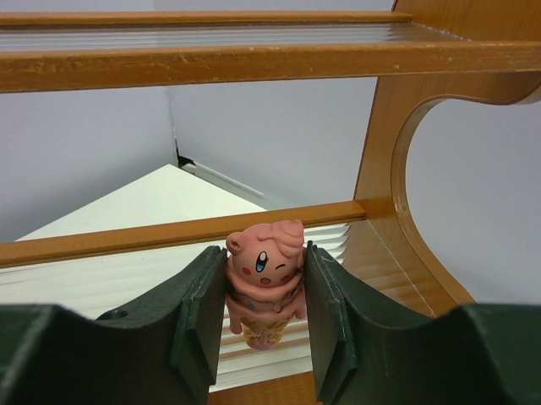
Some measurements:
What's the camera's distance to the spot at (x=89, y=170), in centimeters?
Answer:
53.5 centimeters.
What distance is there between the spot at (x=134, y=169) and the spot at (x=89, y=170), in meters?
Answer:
0.085 meters
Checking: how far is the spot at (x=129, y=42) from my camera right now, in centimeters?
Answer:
12.7 centimeters or so.
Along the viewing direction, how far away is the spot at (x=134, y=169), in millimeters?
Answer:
607 millimeters or so.
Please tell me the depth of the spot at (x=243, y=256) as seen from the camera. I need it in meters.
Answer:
About 0.128 meters.
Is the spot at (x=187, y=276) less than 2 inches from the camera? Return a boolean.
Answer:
False
